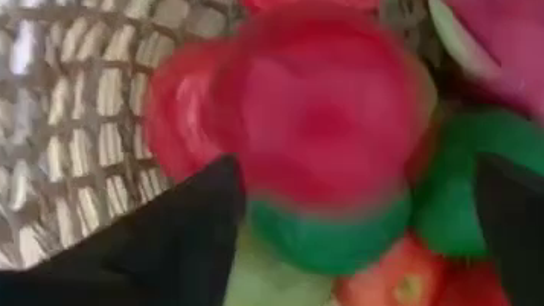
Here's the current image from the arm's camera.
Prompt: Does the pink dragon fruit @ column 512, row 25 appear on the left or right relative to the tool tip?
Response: right

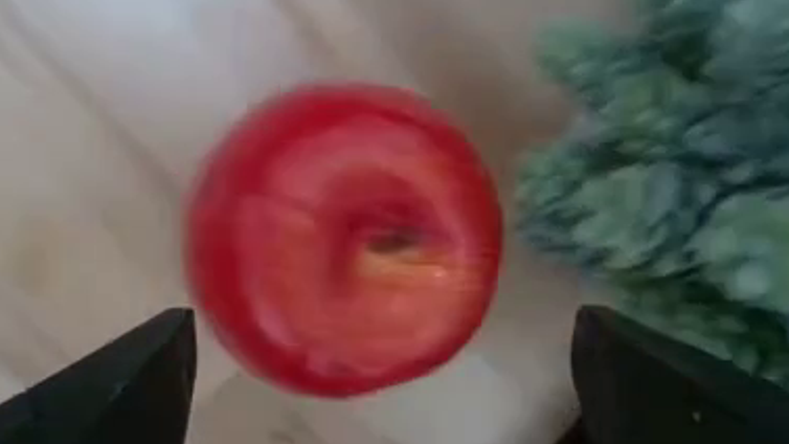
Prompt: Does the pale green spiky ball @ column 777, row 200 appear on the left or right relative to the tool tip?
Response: right

